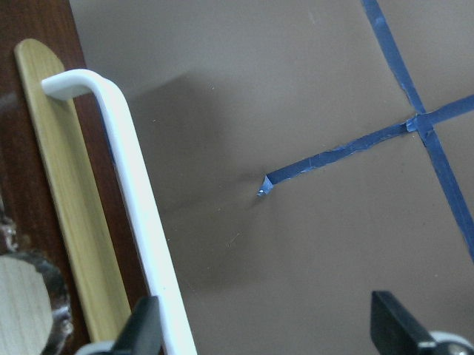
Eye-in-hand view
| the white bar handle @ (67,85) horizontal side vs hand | left |
